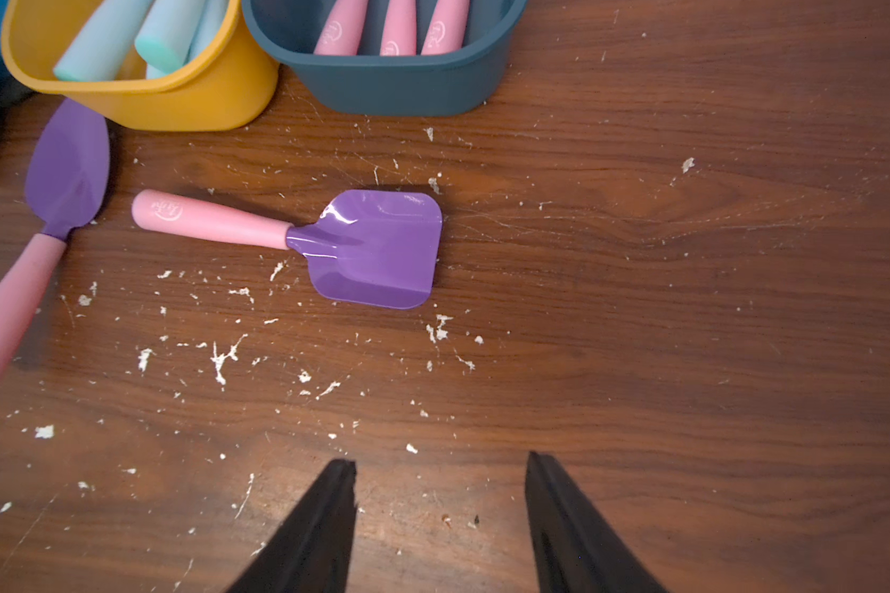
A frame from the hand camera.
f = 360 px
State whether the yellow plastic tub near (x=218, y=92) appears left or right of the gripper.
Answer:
left
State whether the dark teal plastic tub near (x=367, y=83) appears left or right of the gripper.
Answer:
left
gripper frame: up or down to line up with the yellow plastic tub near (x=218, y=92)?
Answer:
up
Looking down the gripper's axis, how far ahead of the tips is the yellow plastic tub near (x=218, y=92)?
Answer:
0.188 m
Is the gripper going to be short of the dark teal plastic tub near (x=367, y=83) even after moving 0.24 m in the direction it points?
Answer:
no
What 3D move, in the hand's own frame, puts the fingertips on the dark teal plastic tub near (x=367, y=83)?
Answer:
left by 0.037 m; up by 0.088 m; forward by 0.170 m
